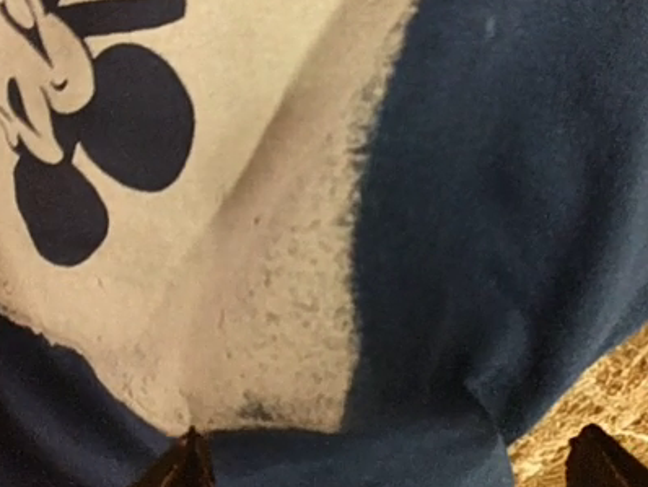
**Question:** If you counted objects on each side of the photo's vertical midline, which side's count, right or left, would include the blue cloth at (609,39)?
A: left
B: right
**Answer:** B

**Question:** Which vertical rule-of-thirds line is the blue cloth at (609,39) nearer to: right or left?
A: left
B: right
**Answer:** B

